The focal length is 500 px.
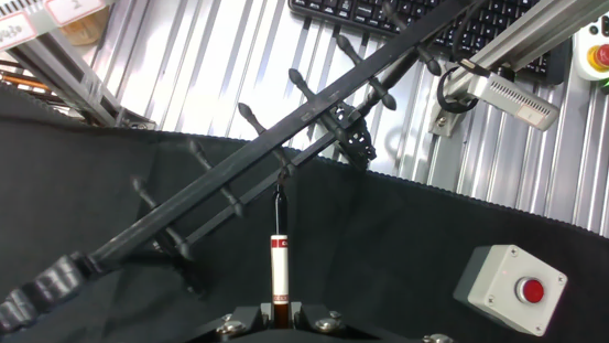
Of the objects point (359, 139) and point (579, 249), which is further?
point (579, 249)

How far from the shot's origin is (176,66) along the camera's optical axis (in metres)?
0.629

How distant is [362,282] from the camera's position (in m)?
0.612

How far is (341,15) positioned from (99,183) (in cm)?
36.9

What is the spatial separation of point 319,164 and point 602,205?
38.2 cm

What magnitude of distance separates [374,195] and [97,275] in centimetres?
43.2

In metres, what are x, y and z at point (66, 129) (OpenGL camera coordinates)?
(-0.285, 0.050, -0.591)

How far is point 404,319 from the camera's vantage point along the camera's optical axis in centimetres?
61.1

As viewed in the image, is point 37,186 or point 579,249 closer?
point 37,186

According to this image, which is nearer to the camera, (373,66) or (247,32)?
(373,66)

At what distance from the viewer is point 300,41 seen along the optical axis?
65.7cm

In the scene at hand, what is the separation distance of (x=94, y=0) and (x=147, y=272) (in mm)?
402

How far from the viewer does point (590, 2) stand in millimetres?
400

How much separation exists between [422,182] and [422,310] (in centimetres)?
15.9

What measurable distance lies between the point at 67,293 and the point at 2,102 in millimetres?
457

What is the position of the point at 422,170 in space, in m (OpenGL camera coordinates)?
(0.153, 0.001, -0.650)

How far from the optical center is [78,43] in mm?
609

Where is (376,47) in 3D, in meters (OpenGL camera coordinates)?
(0.096, 0.165, -0.671)

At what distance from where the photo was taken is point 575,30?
1.431 feet

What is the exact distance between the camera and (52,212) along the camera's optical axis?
575 millimetres

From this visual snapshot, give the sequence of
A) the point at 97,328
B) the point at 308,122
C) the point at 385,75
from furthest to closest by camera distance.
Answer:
the point at 97,328 > the point at 385,75 > the point at 308,122

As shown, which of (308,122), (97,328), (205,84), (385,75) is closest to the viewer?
(308,122)

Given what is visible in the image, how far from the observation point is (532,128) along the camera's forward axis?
0.680m
